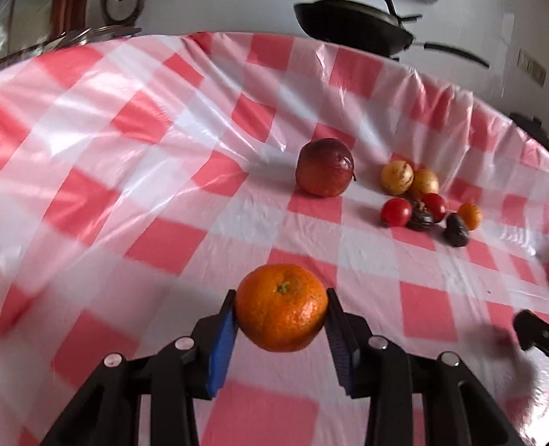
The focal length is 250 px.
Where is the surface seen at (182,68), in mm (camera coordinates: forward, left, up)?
(248, 114, 191)

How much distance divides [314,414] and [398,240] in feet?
0.61

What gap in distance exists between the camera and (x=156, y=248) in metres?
0.19

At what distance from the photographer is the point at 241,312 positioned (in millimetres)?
99

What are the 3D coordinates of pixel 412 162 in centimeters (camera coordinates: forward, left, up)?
(30.0, -19.0, 8.6)

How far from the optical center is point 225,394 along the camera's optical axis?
0.11 meters

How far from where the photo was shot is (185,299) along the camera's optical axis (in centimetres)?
15.6

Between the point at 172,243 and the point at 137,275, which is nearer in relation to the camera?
the point at 137,275

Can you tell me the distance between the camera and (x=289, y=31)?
26.73 inches

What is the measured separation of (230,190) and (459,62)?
97.8 cm

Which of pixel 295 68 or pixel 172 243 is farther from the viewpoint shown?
pixel 295 68

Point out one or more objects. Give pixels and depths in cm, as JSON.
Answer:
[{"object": "checkered desk", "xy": [122, 171], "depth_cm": 18.5}, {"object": "mandarin", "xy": [282, 308], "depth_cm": 9.4}]

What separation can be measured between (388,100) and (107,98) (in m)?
0.31

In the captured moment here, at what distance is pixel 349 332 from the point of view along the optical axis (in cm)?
8.2

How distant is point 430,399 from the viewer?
0.179ft

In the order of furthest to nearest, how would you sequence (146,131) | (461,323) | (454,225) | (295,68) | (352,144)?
1. (352,144)
2. (295,68)
3. (454,225)
4. (146,131)
5. (461,323)

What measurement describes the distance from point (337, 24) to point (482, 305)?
1.845 ft

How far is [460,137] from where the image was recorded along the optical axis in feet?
0.81
